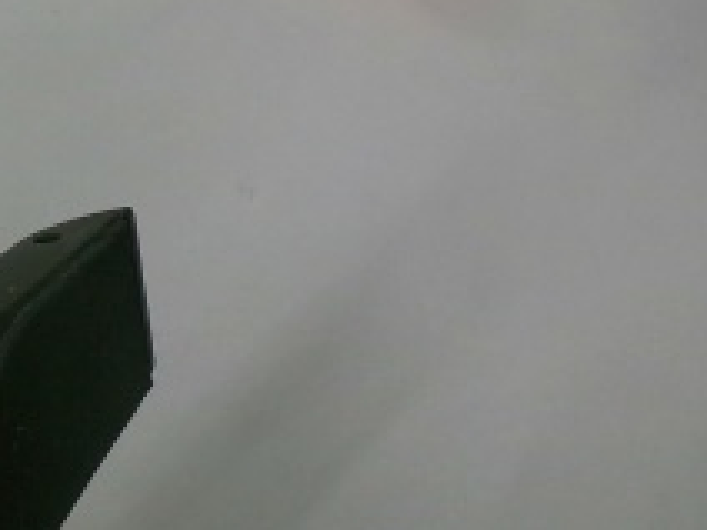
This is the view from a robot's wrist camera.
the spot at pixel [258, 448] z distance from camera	14.9 cm
